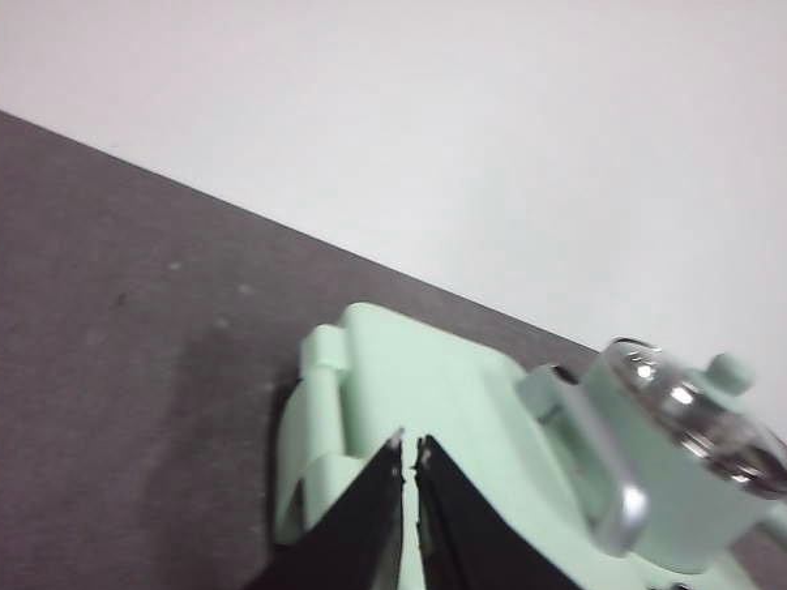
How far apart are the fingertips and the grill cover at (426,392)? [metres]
Around 0.255 m
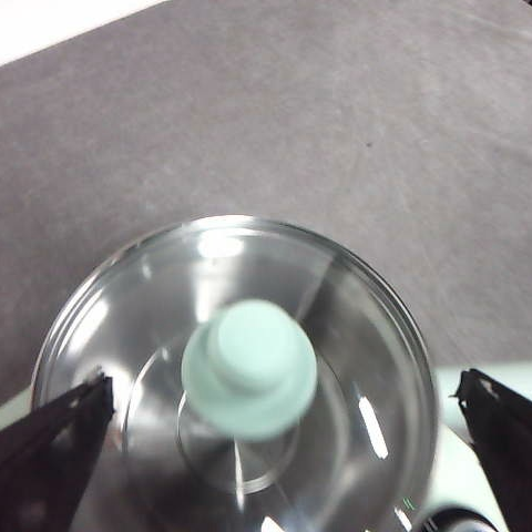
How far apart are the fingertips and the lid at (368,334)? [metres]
Around 0.113 m
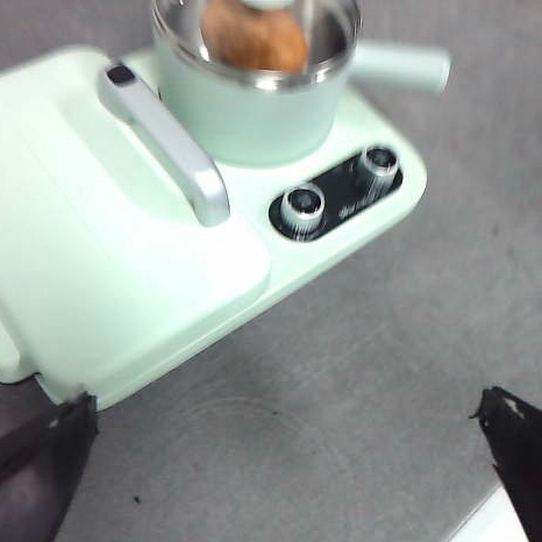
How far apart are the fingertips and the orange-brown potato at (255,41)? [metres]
Around 0.336 m
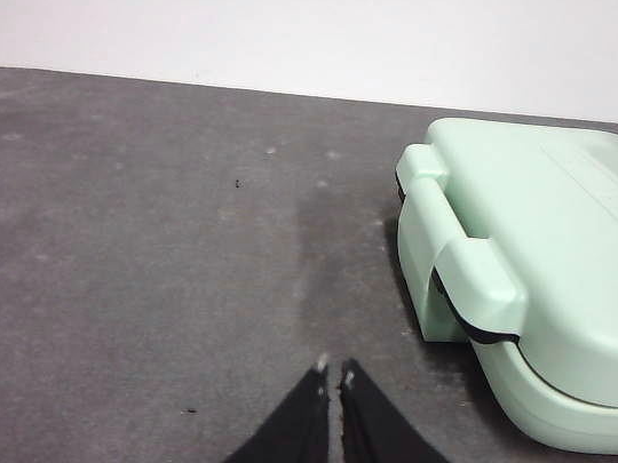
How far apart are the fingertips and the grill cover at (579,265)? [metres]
Around 0.158 m
